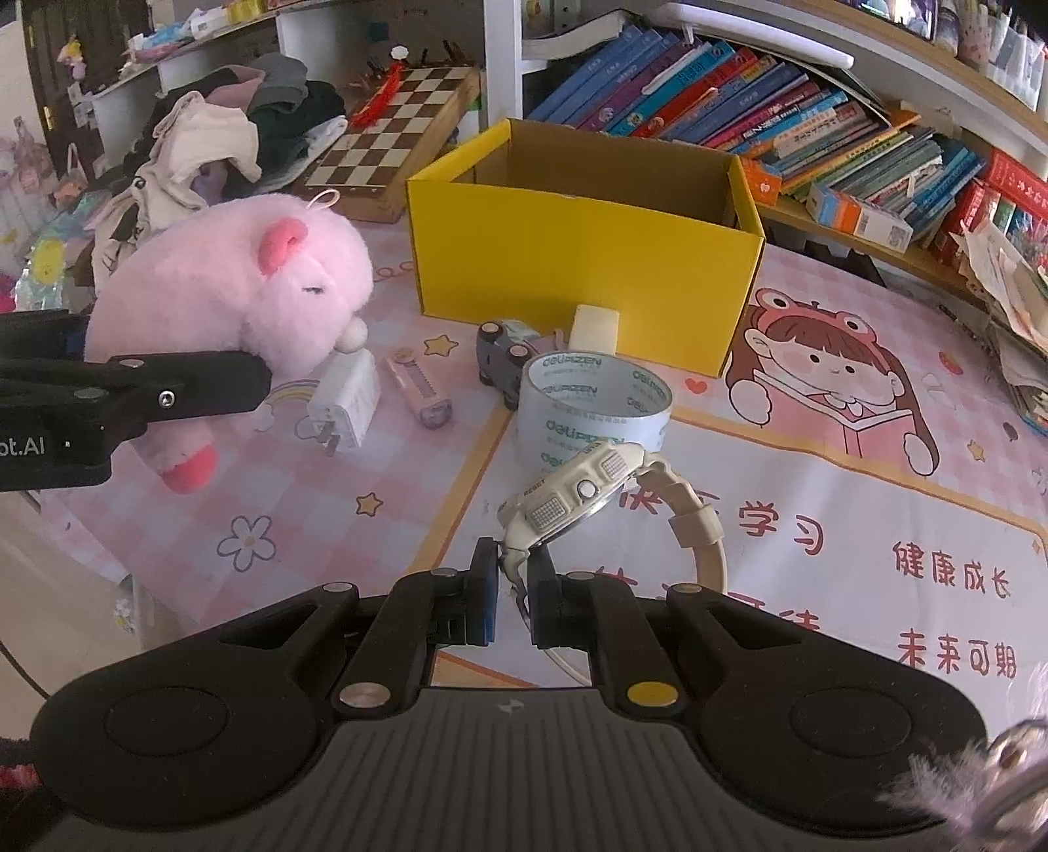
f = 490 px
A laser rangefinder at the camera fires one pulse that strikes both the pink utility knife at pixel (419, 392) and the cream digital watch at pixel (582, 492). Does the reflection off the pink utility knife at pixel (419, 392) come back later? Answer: yes
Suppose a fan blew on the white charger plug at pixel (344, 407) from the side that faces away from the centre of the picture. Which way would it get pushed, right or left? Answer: right
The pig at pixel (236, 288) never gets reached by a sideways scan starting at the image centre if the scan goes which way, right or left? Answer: right
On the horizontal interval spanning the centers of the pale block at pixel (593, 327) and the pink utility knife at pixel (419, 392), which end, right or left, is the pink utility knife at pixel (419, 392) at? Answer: left
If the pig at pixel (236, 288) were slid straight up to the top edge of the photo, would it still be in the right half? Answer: no
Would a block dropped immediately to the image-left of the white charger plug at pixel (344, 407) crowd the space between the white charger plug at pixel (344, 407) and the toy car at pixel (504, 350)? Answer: no
